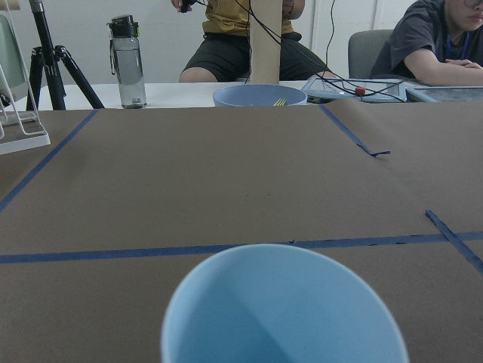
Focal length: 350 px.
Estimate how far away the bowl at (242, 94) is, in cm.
74.5
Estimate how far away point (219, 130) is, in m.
0.528
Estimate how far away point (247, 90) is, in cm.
81.2
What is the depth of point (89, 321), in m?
0.222
